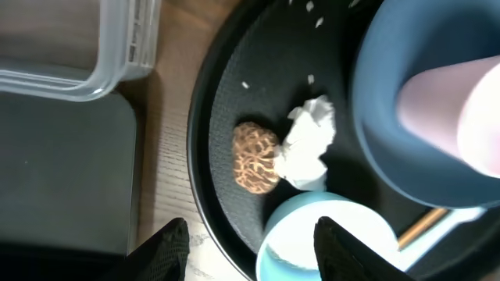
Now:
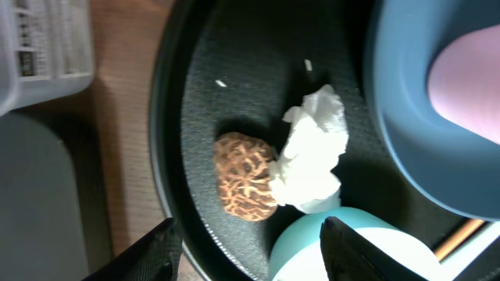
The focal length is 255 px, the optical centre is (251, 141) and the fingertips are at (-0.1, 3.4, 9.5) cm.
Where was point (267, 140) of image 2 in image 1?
[274, 131]
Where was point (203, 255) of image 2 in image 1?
[215, 224]
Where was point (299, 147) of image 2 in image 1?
[299, 135]
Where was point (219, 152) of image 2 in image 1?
[239, 135]
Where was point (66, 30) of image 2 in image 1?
[148, 35]
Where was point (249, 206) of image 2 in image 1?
[255, 179]
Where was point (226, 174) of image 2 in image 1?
[242, 151]
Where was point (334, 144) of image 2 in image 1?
[324, 136]
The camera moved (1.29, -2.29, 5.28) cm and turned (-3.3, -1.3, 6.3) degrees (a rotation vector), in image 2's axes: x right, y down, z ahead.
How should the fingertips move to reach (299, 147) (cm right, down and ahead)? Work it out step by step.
In image 1: (299, 135)
Lens distortion: small
Corrected for the turn = (299, 135) rotated by (3.3, 1.3, -6.3) degrees = (303, 115)
Parallax in y = 115 - 147 = -32 px
Pixels from centre = 115 - 141 = -26 px
Depth = (focal length * move down - pixels from centre * move ahead) / parallax = (255 * (-2.29) - (-26) * 5.28) / (-32) = (-583.95 - (-137.28)) / (-32) = -446.67 / (-32) = 14.0 cm
Right of the camera = (x - centre x) * depth / focal length = (299 - 251) * 14.0 / 255 = 2.6 cm
Down from the camera = (y - centre y) * depth / focal length = (147 - 141) * 14.0 / 255 = 0.3 cm
Offset = (right, down, depth) - fingertips = (2.6, 0.3, 14.0) - (-0.1, 3.4, 9.5) = (2.7, -3.1, 4.5) cm
Between the fingers? no
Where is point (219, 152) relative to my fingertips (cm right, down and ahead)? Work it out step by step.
In image 1: (239, 135)
Lens distortion: small
Corrected for the turn = (239, 135) rotated by (3.3, 1.3, -6.3) degrees = (243, 121)
Parallax in y = 121 - 152 = -31 px
Pixels from centre = 121 - 141 = -20 px
Depth = (focal length * move down - pixels from centre * move ahead) / parallax = (255 * (-2.29) - (-20) * 5.28) / (-31) = (-583.95 - (-105.6)) / (-31) = -478.35 / (-31) = 15.4 cm
Right of the camera = (x - centre x) * depth / focal length = (219 - 251) * 15.4 / 255 = -1.9 cm
Down from the camera = (y - centre y) * depth / focal length = (152 - 141) * 15.4 / 255 = 0.7 cm
Offset = (right, down, depth) - fingertips = (-1.9, 0.7, 15.4) - (-0.1, 3.4, 9.5) = (-1.8, -2.7, 5.9) cm
Between the fingers? no
